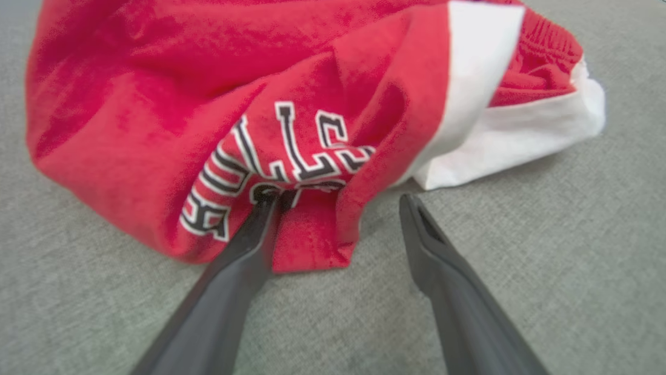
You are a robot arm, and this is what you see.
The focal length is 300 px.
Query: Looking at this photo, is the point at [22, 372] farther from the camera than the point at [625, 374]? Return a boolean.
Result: False
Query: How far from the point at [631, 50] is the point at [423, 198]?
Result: Around 0.243 m
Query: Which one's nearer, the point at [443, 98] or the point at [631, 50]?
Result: The point at [443, 98]
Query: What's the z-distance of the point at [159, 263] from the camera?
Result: Around 0.091 m
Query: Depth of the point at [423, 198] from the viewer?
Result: Around 0.115 m
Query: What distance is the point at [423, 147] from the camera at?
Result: Around 0.067 m
